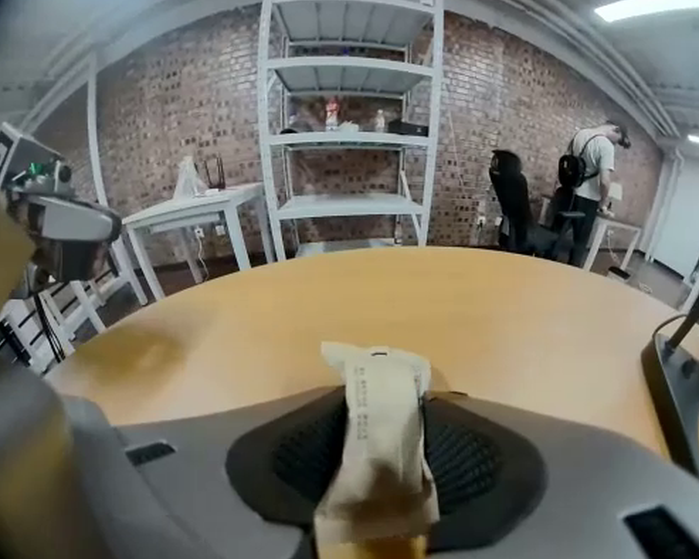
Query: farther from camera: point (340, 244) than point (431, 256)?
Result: Yes
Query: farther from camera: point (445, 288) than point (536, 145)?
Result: No
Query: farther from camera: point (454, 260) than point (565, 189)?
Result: No
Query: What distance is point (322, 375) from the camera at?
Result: It's about 13.5 centimetres away.
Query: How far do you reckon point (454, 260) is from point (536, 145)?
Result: Approximately 245.7 centimetres.
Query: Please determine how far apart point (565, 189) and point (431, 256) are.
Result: I get 190.0 centimetres.
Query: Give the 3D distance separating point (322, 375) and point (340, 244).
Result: Roughly 172.4 centimetres in a straight line.
